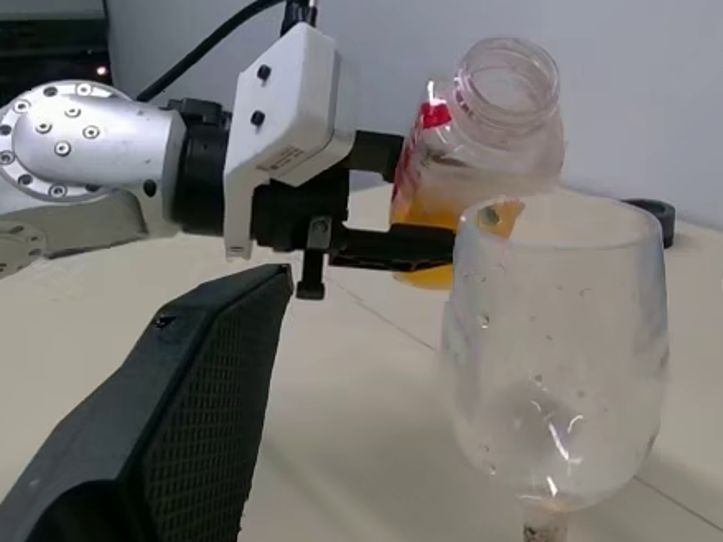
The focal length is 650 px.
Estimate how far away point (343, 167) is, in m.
0.254
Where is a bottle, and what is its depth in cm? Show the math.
Pixel: (483, 140)
Endpoints: (414, 126), (563, 142)
Size in pixels = sqrt((563 - 414)**2 + (142 - 126)**2) = 150 px
Real size ~ 5.6 cm
Distance from the camera = focal length * real size / size in pixels = 650 * 5.6 / 150 = 24.3 cm
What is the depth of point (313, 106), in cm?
20.7
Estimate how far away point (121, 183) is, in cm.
24.0
